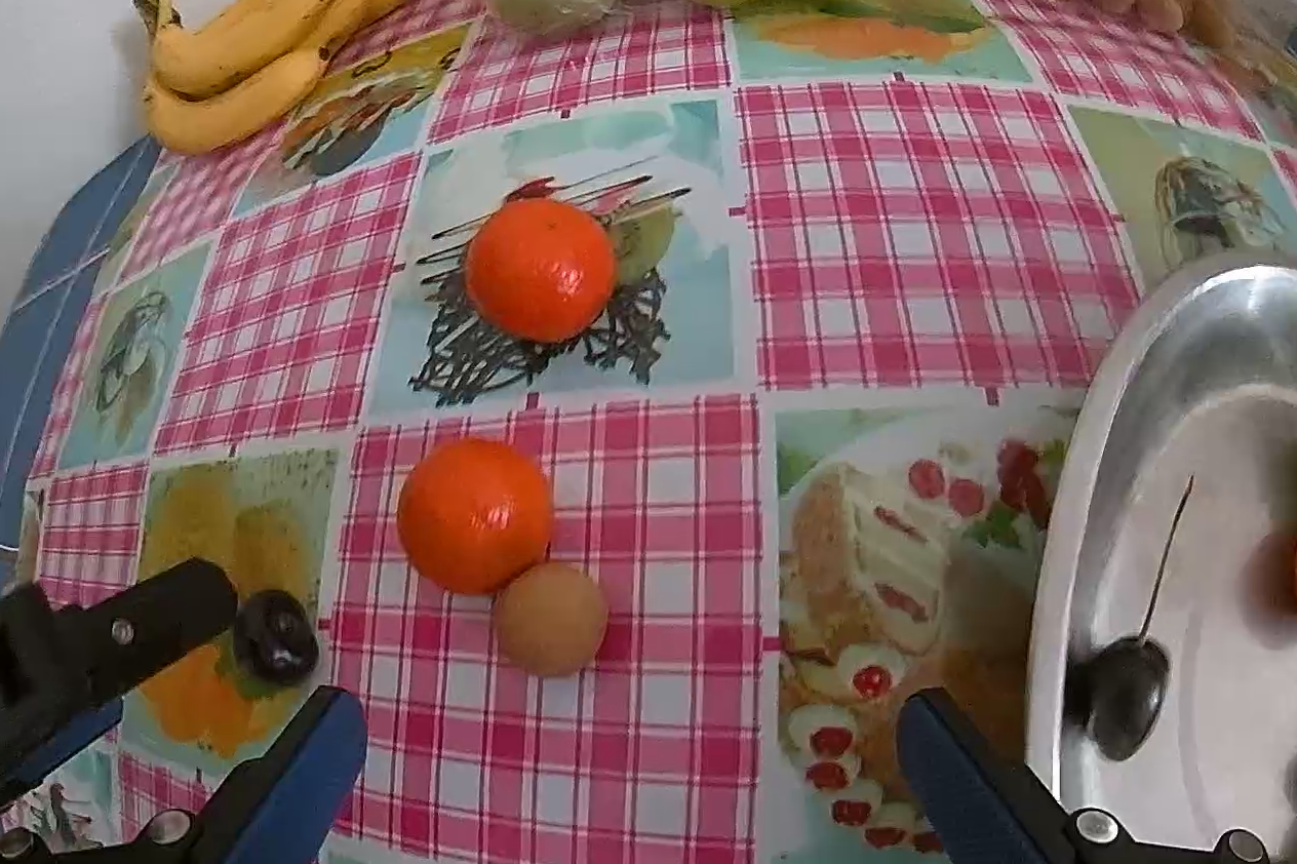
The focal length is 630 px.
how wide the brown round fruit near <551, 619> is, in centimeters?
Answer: ~2.6cm
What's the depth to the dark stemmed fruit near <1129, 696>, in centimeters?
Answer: ~9.4cm
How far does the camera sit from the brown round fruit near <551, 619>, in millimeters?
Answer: ~132mm
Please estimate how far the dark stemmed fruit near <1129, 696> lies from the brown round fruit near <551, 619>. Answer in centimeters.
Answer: ~12.5cm
